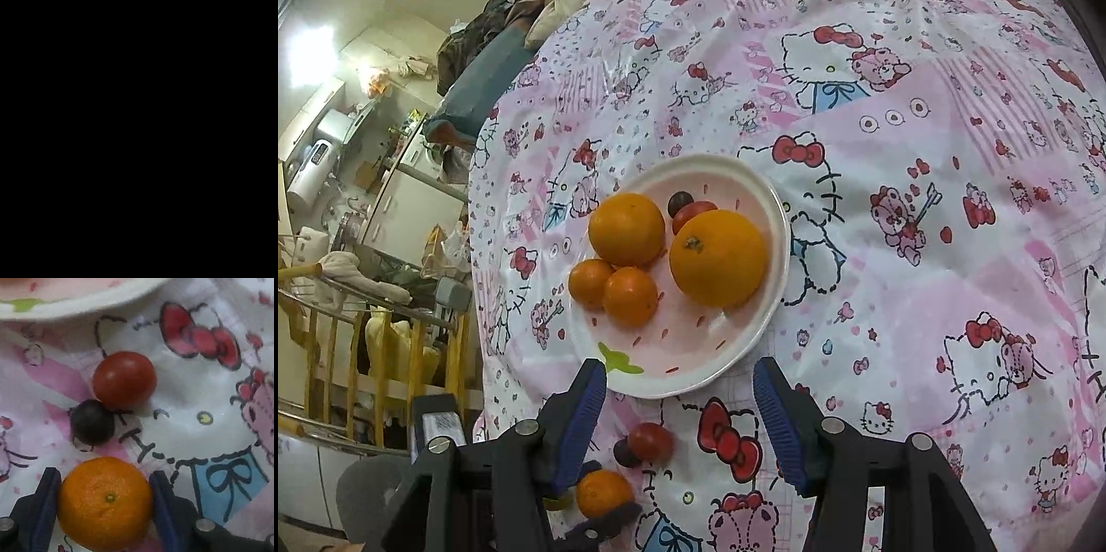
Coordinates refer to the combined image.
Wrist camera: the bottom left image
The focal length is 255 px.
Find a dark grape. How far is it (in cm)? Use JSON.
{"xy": [92, 421], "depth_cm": 12.7}
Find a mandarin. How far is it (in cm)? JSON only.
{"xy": [106, 504], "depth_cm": 9.7}
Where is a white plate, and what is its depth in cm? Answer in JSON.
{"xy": [61, 307], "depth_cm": 11.4}
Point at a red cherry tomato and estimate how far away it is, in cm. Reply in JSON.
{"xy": [124, 379], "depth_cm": 12.2}
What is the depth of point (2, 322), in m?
0.134
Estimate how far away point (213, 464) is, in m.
0.130
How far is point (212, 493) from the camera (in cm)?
12.6
